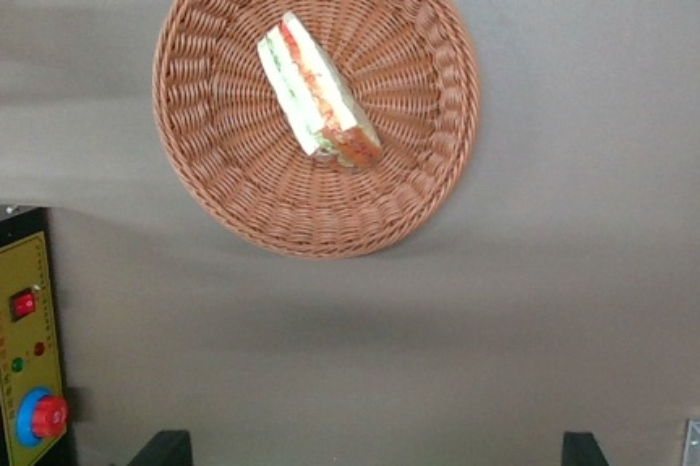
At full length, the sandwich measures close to 14.9 centimetres.
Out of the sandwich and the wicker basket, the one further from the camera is the wicker basket.
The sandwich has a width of 5.6 centimetres.
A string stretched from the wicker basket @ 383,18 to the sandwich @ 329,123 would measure 14.4 centimetres.
